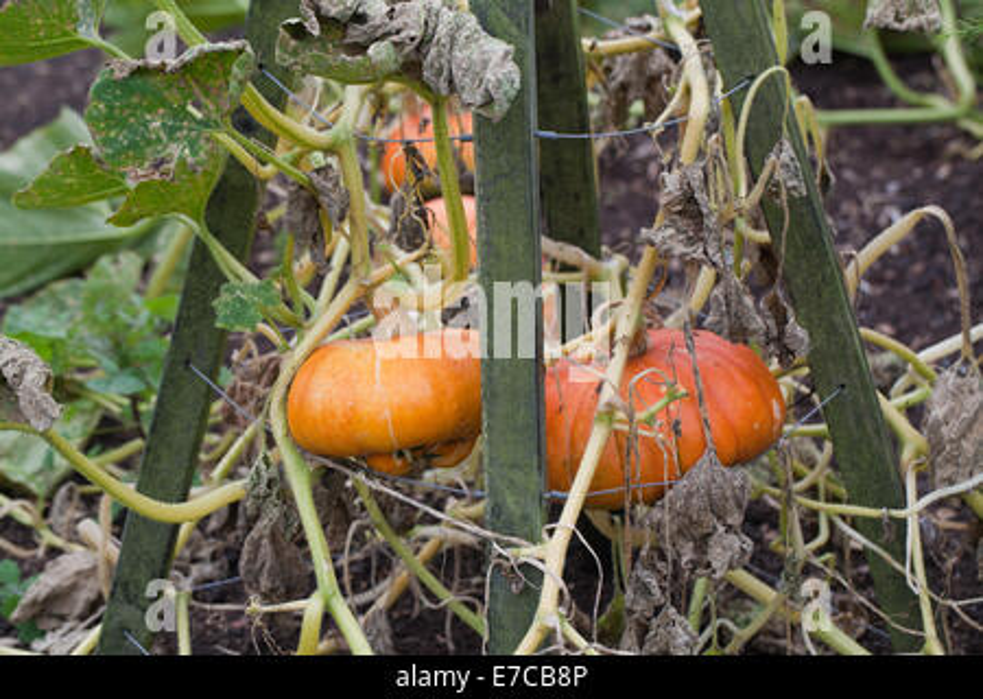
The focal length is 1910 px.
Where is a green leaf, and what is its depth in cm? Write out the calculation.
Pixel: (169, 125)
Edges: (121, 223), (208, 44)
Span in the image = √((208 − 121)² + (223 − 44)²) = 199 px
Actual span ≈ 15.8 cm
Depth = focal length × actual span ÷ span in the image = 1910 × 15.8 ÷ 199 = 151.6 cm
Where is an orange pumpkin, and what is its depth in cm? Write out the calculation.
Pixel: (671, 427)
Edges: (547, 448), (776, 385)
Span in the image = √((776 − 547)² + (448 − 385)²) = 238 px
Actual span ≈ 20.5 cm
Depth = focal length × actual span ÷ span in the image = 1910 × 20.5 ÷ 238 = 164.5 cm
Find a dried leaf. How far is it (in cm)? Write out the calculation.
Pixel: (706, 518)
Edges: (704, 575), (711, 453)
Span in the image = √((711 − 704)² + (575 − 453)²) = 122 px
Actual span ≈ 9.8 cm
Depth = focal length × actual span ÷ span in the image = 1910 × 9.8 ÷ 122 = 153.4 cm
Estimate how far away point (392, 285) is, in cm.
167.7
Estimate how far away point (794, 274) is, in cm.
165.5
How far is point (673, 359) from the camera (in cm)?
166.5
